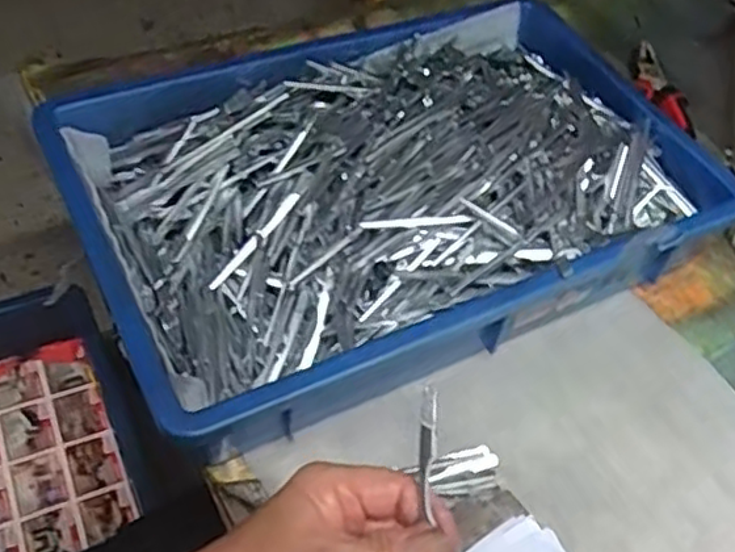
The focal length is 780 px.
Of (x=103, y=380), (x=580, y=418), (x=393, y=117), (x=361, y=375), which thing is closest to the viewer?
(x=361, y=375)

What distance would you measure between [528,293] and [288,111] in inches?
8.63

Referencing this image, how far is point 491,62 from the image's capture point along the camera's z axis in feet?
1.98

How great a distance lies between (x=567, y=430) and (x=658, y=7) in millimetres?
500

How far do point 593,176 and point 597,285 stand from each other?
0.247ft

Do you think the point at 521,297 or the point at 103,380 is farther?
the point at 103,380

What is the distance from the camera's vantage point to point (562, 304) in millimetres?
523

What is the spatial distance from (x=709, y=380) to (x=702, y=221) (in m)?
0.11

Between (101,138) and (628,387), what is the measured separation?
1.262 feet

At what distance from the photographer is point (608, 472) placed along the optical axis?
1.563ft

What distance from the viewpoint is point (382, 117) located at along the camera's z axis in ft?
1.81

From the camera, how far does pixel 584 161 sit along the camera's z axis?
0.53 meters

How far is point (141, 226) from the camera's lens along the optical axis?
0.52m

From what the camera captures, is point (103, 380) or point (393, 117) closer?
point (393, 117)

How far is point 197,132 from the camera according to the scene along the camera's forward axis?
527mm

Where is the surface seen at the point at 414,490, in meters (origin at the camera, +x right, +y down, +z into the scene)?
(0.020, 0.093, 0.333)

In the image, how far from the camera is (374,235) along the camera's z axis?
0.50m

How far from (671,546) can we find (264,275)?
0.30 metres

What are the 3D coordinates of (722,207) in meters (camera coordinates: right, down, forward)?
(0.244, -0.047, 0.523)

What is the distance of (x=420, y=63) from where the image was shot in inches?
23.25

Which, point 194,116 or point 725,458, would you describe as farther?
point 194,116

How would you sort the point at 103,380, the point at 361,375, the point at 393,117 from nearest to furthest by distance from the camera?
the point at 361,375 → the point at 393,117 → the point at 103,380

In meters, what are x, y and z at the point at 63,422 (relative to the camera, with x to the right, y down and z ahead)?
(-0.290, 0.140, 0.760)
